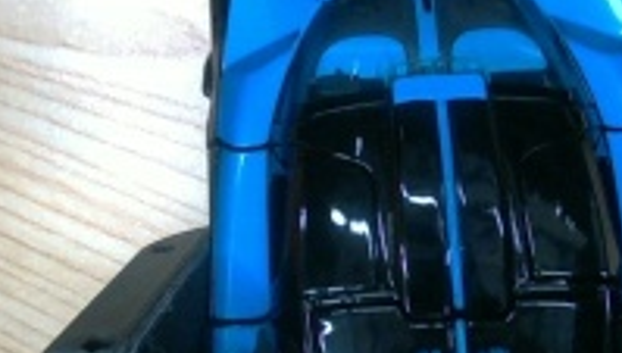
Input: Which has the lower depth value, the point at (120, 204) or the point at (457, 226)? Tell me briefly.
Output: the point at (457, 226)
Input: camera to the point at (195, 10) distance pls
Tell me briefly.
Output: The depth is 13.8 cm.
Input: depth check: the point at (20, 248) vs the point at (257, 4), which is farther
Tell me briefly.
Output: I think the point at (20, 248).
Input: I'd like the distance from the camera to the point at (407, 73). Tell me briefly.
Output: Around 8.3 cm.
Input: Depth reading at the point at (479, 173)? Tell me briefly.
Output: 7.5 cm from the camera.
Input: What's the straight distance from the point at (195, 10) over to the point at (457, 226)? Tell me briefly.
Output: 8.4 cm
